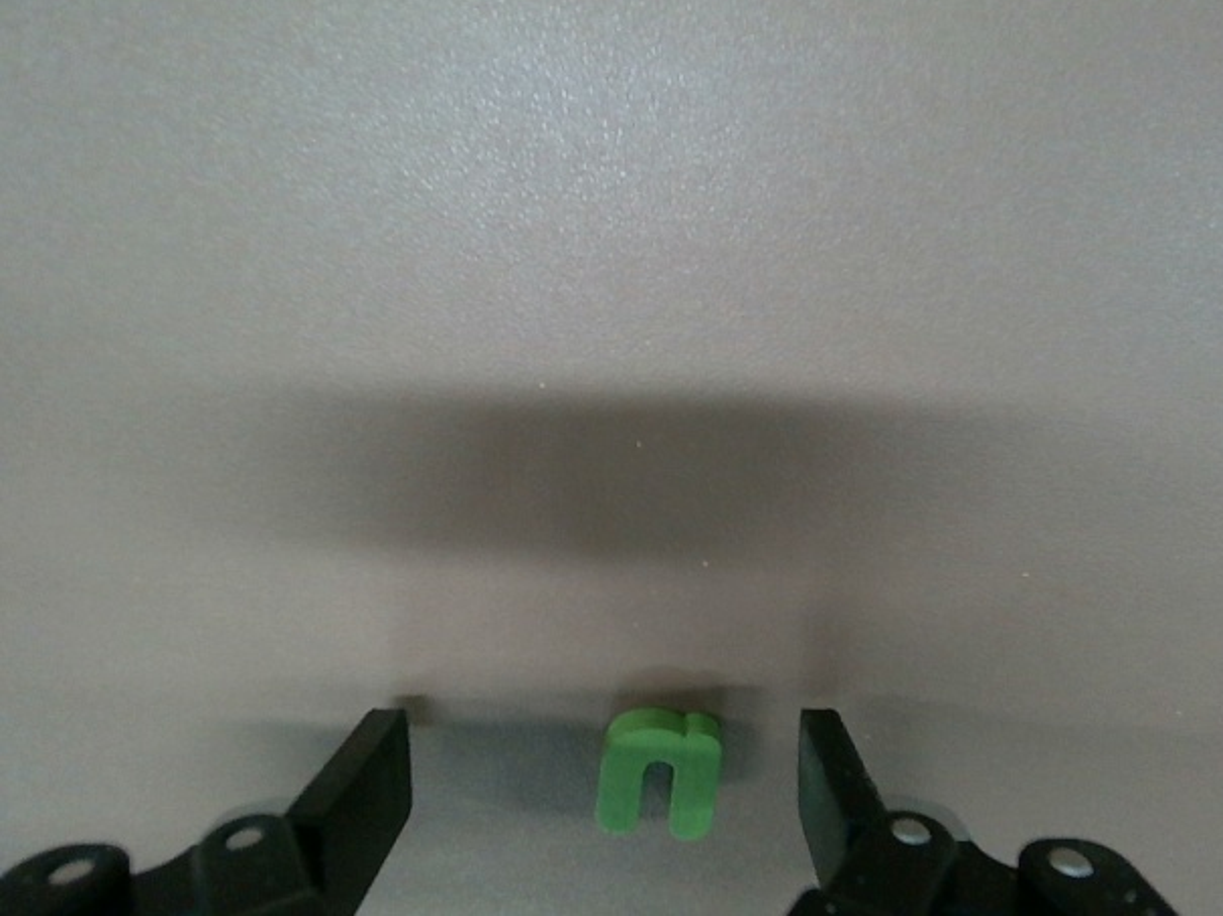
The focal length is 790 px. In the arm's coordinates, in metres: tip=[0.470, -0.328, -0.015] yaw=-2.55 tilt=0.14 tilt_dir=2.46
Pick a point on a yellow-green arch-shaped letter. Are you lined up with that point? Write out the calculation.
Yellow-green arch-shaped letter: at (649, 735)
Spot straight below the gripper: (603, 735)
Error right in the picture ~ 0.009 m
Error up in the picture ~ 0.008 m
Picture right, in the arm's axes = (cos(yaw), sin(yaw)) = (cos(-2.55), sin(-2.55)) = (-0.830, -0.558)
Picture up, in the arm's axes = (-sin(yaw), cos(yaw)) = (0.558, -0.830)
Move = error right * picture right + error up * picture up = 0.009 * (-0.830, -0.558) + 0.008 * (0.558, -0.830) = (-0.003, -0.012) m
Goal = tip + move = (0.470, -0.328) + (-0.003, -0.012) = (0.467, -0.340) m
Distance to move = sqrt((-0.003)**2 + (-0.012)**2) = 0.012 m
Lined up (within 0.02 m)? 0.012 < 0.02, so yes
